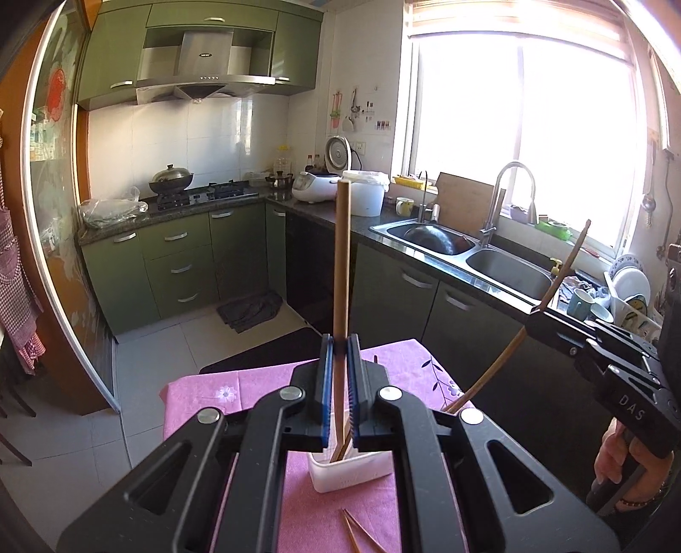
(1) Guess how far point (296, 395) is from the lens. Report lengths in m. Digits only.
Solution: 0.08
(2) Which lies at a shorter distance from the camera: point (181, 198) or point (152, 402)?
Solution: point (152, 402)
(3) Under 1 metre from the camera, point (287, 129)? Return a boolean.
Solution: False
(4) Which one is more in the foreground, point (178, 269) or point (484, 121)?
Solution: point (484, 121)
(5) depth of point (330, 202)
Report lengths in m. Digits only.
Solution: 1.51
